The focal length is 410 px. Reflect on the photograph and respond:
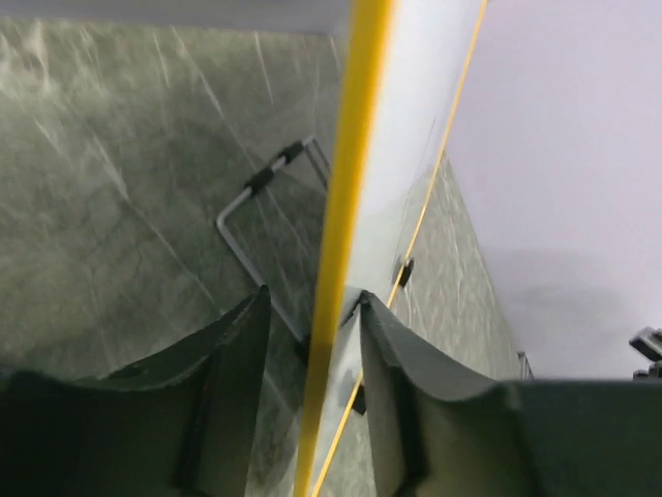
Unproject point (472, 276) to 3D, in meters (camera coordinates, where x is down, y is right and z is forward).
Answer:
(0.045, 0.251, 0.711)

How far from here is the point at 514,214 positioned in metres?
0.81

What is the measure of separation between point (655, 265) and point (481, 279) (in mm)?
322

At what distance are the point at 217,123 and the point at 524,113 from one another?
65.4cm

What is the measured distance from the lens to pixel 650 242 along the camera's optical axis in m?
0.73

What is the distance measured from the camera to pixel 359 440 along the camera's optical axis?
318mm

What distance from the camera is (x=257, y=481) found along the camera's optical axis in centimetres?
22.8

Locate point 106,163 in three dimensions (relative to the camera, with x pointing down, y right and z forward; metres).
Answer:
(-0.043, -0.110, 0.197)

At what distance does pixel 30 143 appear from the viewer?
171 millimetres

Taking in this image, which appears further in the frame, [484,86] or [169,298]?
[484,86]

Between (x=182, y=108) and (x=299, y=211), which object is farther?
(x=299, y=211)

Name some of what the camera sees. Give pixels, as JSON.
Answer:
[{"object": "bent wire stand", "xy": [258, 181]}]

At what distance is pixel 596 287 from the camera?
80.2 centimetres

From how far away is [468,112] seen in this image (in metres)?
0.77

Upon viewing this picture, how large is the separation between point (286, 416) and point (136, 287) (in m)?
0.13

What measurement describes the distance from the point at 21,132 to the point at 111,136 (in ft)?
0.13

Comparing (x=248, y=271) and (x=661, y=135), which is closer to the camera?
(x=248, y=271)

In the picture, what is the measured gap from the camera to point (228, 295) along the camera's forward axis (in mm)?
242
